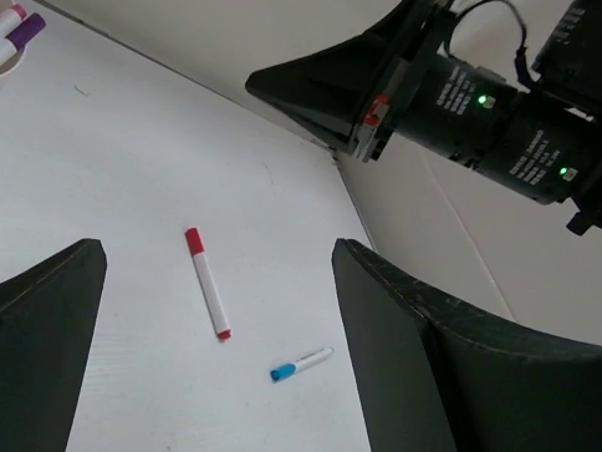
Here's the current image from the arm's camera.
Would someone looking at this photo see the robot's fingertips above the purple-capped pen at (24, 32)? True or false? False.
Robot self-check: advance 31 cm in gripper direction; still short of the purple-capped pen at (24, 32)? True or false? False
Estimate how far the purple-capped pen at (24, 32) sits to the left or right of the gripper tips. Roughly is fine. 15 cm left, more or less.
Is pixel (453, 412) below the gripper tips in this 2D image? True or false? True.
